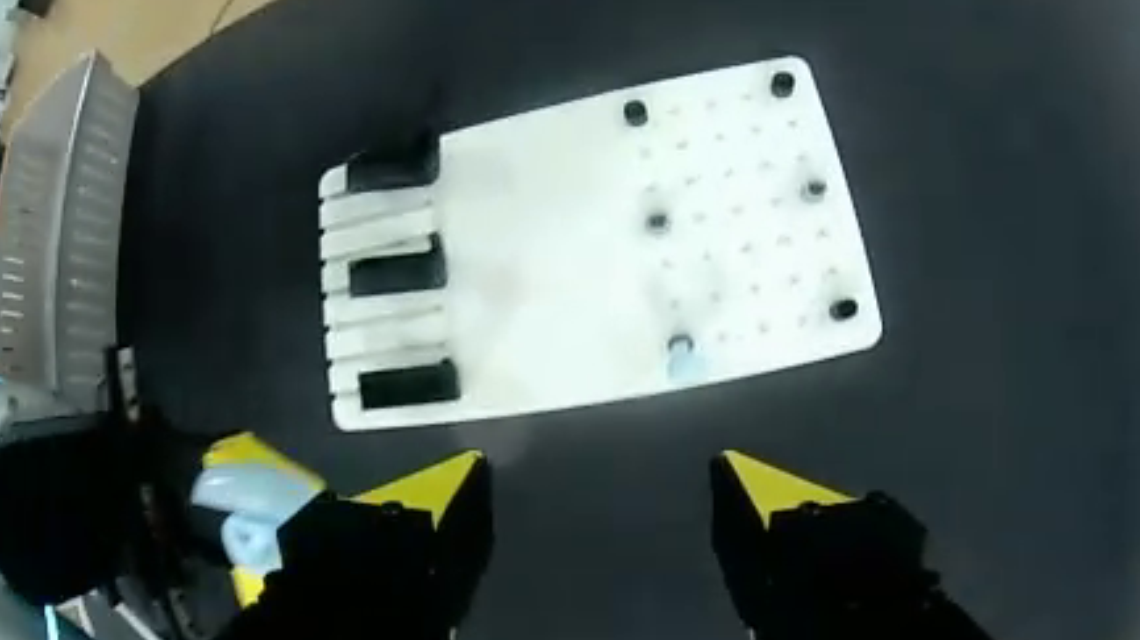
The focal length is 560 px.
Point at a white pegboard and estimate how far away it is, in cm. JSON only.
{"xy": [683, 251], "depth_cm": 27.2}
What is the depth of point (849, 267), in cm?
25.8
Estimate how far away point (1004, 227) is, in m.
0.254
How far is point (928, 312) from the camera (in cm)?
25.4
